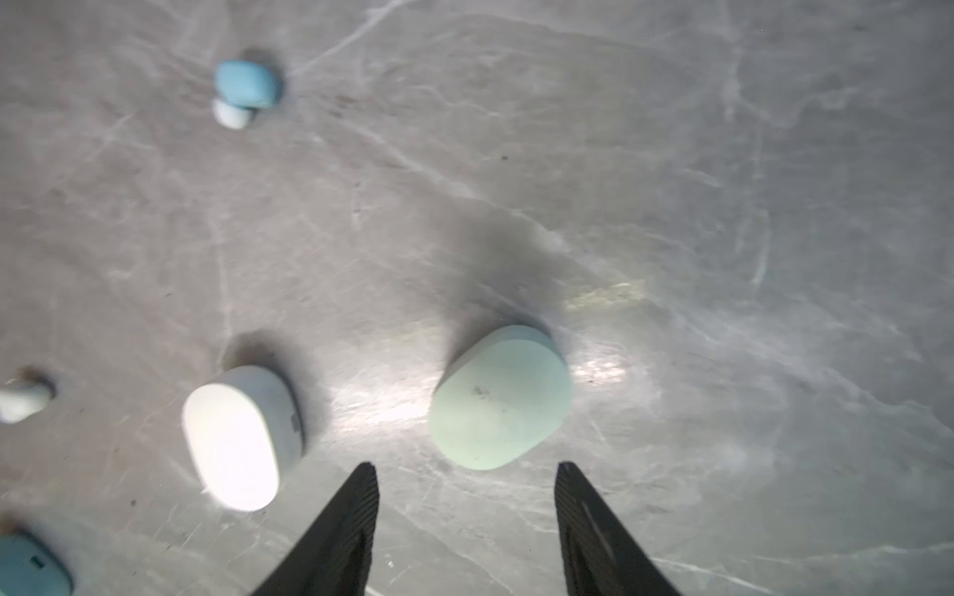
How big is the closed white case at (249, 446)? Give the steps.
Physical span ≈ 5.8 cm
Endpoints: (224, 372), (269, 502)
Span in pixels = sqrt((269 - 224)^2 + (502 - 372)^2) = 138 px
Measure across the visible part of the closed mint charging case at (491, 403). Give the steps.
Physical span ≈ 6.0 cm
Endpoints: (434, 444), (561, 355)
Span in pixels = sqrt((561 - 434)^2 + (444 - 355)^2) = 155 px
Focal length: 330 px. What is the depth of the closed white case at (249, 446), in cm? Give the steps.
Depth = focal length * physical span / span in pixels = 330 * 5.8 / 138 = 13.9 cm
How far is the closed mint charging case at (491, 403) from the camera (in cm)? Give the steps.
Depth = focal length * physical span / span in pixels = 330 * 6.0 / 155 = 12.8 cm
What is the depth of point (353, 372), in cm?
15.9
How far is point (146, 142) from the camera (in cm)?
14.9
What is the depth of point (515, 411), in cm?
12.4
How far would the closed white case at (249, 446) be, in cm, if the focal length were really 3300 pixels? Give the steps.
Depth = focal length * physical span / span in pixels = 3300 * 5.8 / 138 = 138.7 cm
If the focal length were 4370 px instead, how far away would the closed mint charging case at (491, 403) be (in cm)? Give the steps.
Depth = focal length * physical span / span in pixels = 4370 * 6.0 / 155 = 169.2 cm
